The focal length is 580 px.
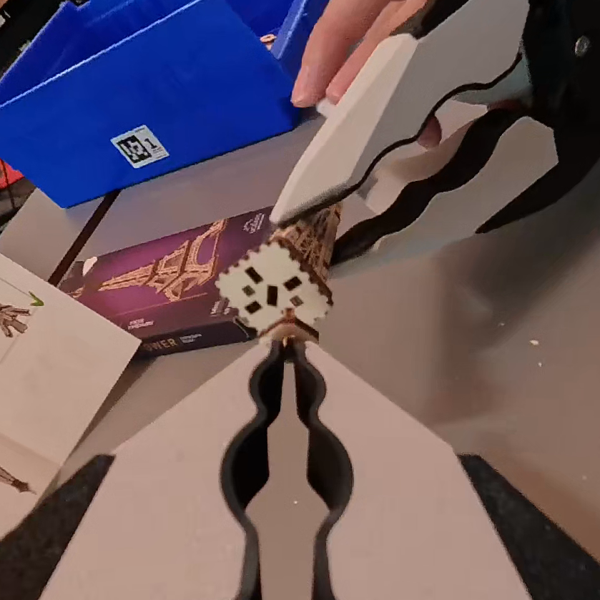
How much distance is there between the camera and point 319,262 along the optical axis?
0.602 ft

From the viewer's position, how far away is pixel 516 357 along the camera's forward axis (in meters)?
0.23

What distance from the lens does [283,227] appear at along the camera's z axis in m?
0.19

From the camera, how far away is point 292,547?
0.706 ft
